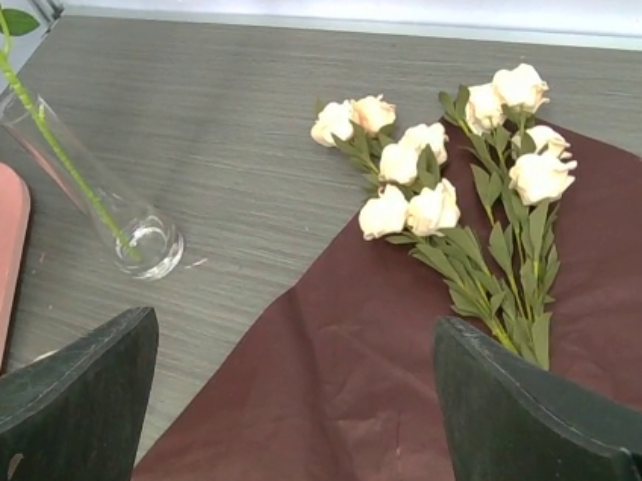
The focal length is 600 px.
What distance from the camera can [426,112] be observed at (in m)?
0.599

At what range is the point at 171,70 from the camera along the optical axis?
0.738m

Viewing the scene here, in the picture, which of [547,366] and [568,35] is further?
[568,35]

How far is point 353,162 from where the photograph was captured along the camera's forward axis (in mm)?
565

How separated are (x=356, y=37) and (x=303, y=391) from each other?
16.36 inches

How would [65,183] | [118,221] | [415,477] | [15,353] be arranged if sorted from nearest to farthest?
[415,477]
[65,183]
[118,221]
[15,353]

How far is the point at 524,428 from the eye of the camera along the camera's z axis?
8.9 cm

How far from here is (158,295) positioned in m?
0.560

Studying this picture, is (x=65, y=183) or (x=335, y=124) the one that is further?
(x=335, y=124)

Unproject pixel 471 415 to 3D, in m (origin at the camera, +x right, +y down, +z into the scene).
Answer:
(0.030, 0.035, 0.117)

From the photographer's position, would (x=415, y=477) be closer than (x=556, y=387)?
No

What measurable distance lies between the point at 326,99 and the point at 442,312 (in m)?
0.281

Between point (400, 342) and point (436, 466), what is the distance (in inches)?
3.90

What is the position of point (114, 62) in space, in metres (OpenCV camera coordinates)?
(-0.272, -0.234, 0.776)

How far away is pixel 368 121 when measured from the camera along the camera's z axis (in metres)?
0.561

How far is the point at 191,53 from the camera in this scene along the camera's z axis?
2.445 feet

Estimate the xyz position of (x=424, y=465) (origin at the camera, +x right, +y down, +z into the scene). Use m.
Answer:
(0.074, 0.162, 0.423)

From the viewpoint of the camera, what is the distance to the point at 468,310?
46.1 centimetres

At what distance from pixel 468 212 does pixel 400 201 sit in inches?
2.74

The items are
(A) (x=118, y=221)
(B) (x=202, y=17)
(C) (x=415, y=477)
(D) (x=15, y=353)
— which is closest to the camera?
(C) (x=415, y=477)

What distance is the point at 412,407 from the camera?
44.7cm

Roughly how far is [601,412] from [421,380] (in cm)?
38.1

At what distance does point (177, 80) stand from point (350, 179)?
285 mm
